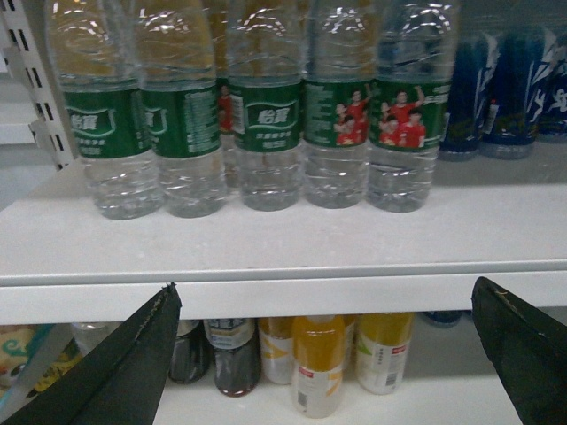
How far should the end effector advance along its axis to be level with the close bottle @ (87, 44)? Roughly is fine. 22 cm more.
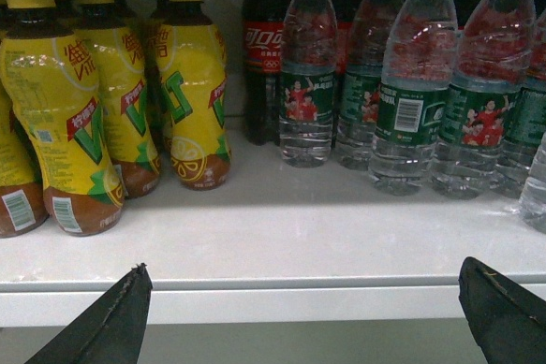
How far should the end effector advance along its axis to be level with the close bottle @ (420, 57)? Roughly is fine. 28 cm more.
